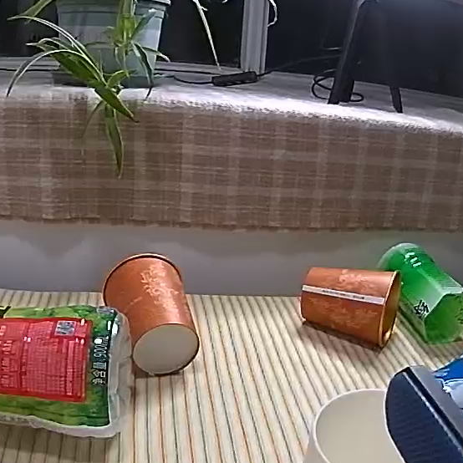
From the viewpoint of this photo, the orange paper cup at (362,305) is 43 cm away.
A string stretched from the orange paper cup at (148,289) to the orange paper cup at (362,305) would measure 19 cm.
